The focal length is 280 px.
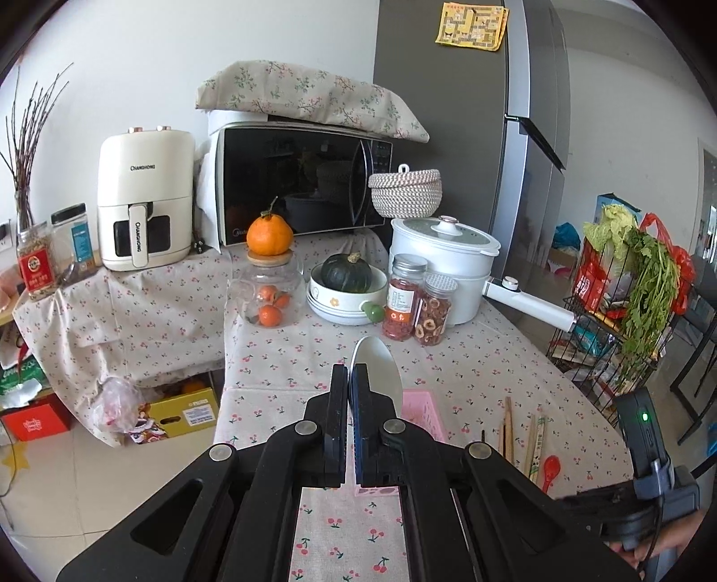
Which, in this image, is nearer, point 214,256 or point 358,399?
point 358,399

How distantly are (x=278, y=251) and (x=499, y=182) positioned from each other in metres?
0.615

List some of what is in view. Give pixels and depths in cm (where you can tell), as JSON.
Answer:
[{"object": "cherry-print counter", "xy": [469, 358], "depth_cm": 46.1}, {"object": "pale metal spoon", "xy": [376, 365]}]

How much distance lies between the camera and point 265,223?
0.434m

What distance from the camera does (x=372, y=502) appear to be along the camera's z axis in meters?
0.231

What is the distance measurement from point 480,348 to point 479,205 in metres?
0.441

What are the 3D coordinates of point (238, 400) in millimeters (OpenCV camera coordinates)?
(-152, 133, 335)

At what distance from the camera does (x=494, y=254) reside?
0.443m

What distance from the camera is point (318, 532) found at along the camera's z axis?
0.195m

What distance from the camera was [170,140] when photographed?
389 mm

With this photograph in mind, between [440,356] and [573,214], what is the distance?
2796 millimetres

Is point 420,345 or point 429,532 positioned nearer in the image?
point 429,532

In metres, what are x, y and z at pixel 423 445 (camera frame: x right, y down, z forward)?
(0.021, 0.041, 0.069)

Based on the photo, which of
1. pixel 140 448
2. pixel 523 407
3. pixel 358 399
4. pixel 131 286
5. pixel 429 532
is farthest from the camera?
pixel 140 448

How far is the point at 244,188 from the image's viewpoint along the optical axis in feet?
1.591

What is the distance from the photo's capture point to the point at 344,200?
0.667m

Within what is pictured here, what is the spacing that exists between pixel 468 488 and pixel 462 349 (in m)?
0.465

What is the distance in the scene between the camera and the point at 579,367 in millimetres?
482
